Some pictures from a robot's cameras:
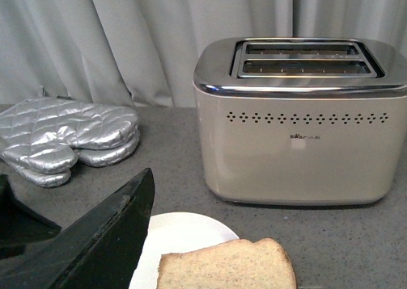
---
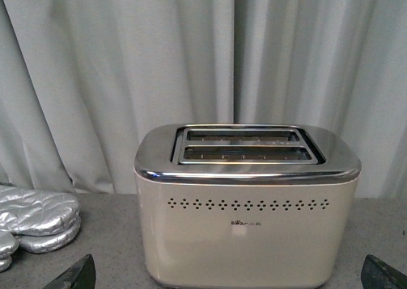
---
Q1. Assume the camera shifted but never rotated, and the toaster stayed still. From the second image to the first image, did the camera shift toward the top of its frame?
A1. no

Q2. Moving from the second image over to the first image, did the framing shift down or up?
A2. down

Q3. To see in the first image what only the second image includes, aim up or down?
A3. up

